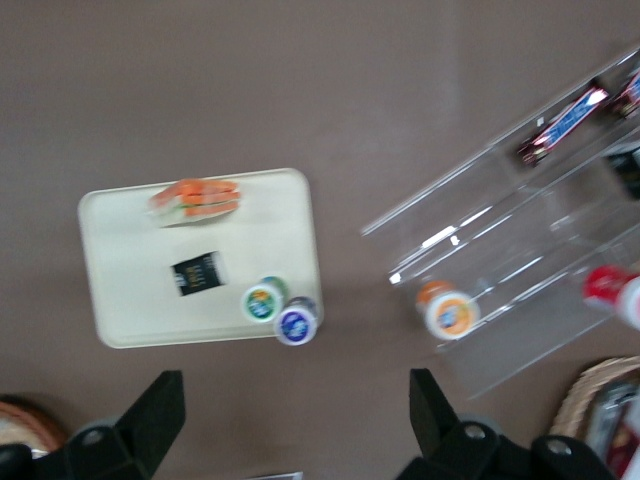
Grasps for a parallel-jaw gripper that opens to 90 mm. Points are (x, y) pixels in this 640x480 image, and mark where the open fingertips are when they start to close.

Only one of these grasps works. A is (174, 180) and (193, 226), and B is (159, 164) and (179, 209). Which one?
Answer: A

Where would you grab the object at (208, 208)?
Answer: [[175, 172], [190, 232]]

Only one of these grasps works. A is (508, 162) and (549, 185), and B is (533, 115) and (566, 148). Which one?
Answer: B

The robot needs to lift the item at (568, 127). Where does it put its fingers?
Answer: [[543, 113], [567, 139]]

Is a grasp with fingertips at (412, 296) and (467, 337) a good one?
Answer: Yes

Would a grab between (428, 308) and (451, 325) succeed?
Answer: No

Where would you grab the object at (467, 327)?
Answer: [[421, 329], [470, 289]]

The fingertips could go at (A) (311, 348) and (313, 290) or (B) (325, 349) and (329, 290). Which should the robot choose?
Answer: A

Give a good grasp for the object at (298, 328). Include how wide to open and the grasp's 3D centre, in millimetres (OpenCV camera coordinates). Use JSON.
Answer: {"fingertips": [[273, 336], [324, 307]], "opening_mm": 88, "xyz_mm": [-38, 120, 567]}

